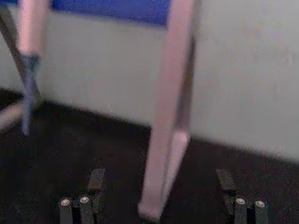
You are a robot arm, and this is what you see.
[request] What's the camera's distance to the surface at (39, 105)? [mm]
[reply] 503 mm.
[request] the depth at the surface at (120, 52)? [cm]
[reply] 43.1 cm.
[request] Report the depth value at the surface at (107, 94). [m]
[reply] 0.478 m.
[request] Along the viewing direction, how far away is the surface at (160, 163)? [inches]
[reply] 11.5 in.
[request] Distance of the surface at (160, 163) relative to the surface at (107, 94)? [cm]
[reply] 22.1 cm.
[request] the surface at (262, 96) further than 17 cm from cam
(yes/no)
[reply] Yes.
